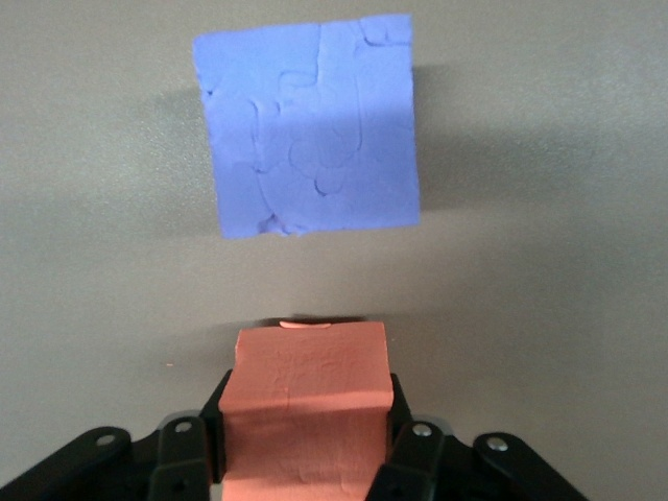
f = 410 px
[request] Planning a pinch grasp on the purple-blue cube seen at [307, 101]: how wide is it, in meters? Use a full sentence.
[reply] The span of the purple-blue cube seen at [307, 101] from edge to edge is 0.057 meters.
